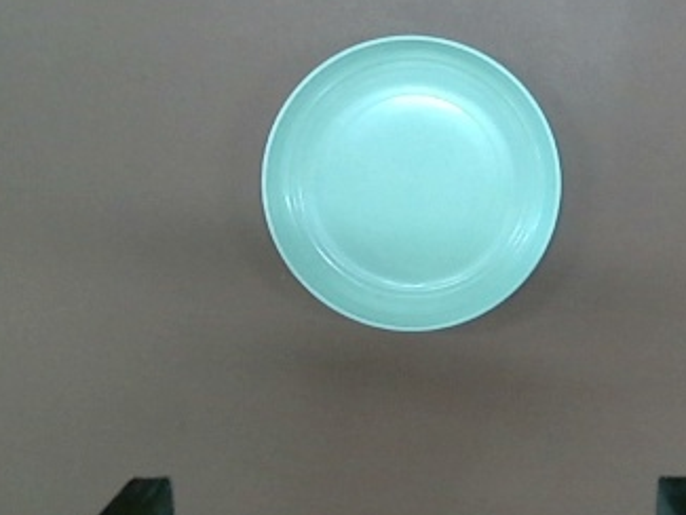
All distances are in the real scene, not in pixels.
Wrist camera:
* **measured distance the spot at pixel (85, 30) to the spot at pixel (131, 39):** 0.032 m
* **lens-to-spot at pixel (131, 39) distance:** 0.572 m
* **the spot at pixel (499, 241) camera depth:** 0.555 m
